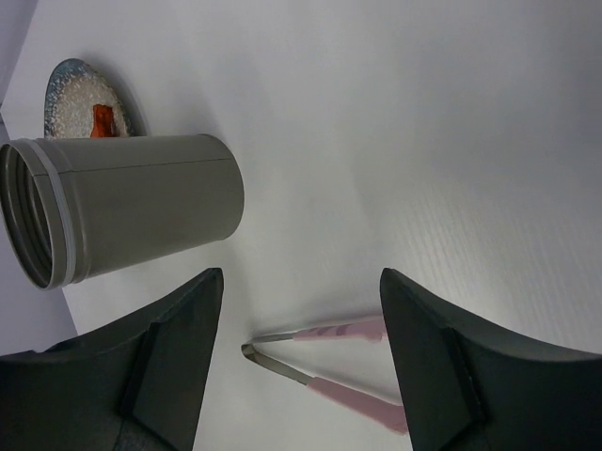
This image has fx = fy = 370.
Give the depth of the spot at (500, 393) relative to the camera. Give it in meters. Looks like 0.061 m.
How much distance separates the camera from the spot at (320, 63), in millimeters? The depth is 256 mm.
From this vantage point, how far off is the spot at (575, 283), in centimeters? Looks like 19.0 cm.
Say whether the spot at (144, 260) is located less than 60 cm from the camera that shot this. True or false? True.
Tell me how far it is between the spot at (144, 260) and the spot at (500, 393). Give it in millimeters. I get 279 mm.
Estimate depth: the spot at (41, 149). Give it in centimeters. I'd estimate 23.0 cm.
